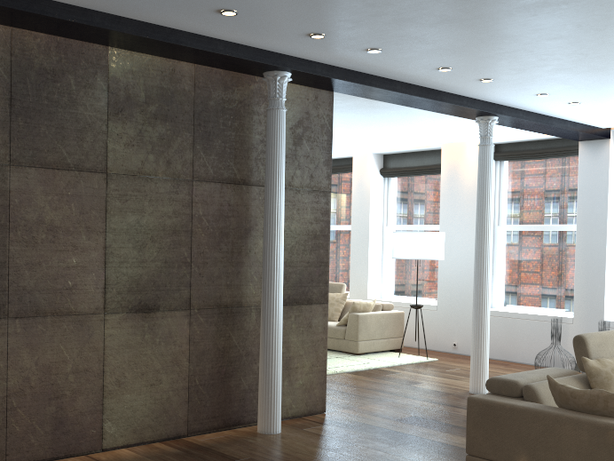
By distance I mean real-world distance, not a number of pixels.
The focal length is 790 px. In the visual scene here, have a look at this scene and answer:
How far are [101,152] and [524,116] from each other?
16.0 feet

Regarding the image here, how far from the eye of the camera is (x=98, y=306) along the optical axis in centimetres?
551

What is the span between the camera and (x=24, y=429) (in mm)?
5117

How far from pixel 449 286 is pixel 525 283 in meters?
1.07

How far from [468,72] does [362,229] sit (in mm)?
6153

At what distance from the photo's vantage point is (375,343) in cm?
1103

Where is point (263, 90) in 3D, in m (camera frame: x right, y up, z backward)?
(-0.37, 1.16, -6.58)

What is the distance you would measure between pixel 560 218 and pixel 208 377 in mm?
6294

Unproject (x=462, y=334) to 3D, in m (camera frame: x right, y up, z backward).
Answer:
(2.21, -1.48, -11.32)

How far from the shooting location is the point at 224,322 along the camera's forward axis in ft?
20.7

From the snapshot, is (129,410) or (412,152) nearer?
(129,410)

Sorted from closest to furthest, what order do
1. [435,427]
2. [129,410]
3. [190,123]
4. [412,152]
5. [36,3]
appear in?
[36,3] < [129,410] < [190,123] < [435,427] < [412,152]

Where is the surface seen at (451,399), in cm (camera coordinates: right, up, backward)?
(145, -170, -799)

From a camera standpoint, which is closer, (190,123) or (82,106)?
(82,106)

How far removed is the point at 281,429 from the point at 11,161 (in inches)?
120

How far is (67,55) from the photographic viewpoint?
5351 millimetres

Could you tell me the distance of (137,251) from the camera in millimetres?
5730

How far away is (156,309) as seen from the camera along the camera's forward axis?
585 cm

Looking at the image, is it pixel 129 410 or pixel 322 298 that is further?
pixel 322 298

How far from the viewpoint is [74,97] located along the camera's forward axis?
17.7 ft

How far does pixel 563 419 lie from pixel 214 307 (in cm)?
280

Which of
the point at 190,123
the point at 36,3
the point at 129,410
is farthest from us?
the point at 190,123

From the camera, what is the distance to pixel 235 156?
6.38 m
